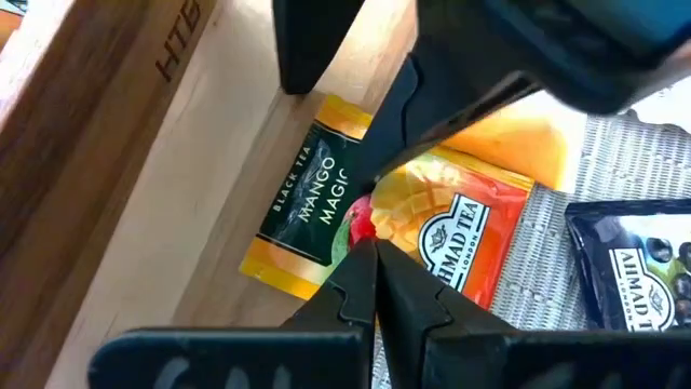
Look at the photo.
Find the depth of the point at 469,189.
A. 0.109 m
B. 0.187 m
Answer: A
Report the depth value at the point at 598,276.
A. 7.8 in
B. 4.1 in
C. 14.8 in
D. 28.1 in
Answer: B
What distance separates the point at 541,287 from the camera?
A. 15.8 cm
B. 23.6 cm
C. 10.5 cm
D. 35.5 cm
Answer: C
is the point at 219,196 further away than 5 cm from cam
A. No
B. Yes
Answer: B
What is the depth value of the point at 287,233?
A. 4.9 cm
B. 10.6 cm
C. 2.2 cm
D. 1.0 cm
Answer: B
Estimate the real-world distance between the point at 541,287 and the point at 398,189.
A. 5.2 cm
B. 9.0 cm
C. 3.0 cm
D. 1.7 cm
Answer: A
